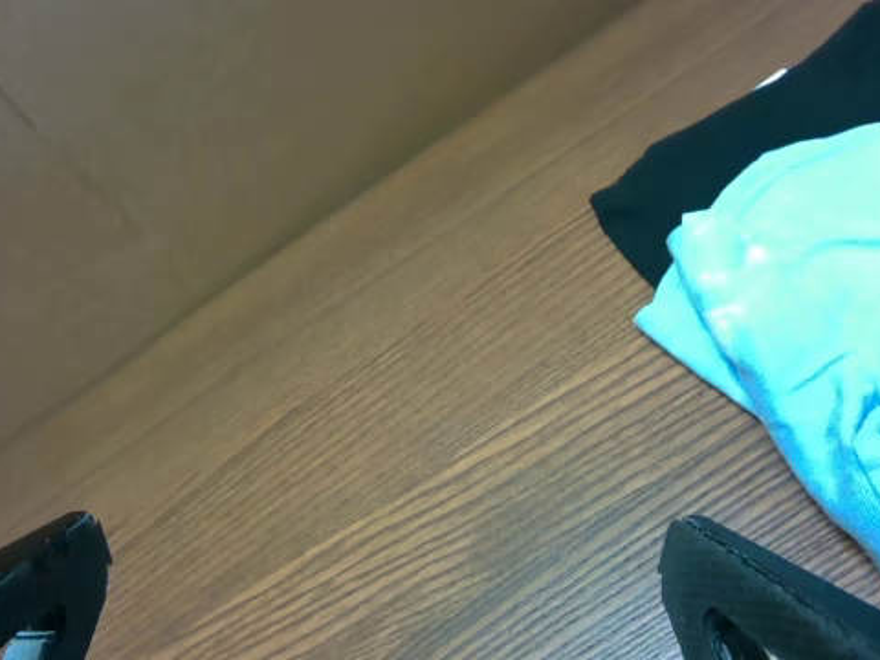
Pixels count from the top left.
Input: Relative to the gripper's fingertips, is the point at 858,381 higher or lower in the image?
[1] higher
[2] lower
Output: 1
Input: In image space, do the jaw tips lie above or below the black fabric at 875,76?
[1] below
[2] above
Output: 1
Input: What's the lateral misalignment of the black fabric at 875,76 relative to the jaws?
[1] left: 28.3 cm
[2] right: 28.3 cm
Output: 2
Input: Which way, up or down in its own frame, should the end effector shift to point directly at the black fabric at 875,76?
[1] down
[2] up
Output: 2
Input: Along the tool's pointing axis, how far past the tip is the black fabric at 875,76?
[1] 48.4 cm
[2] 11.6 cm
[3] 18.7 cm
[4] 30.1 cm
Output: 4
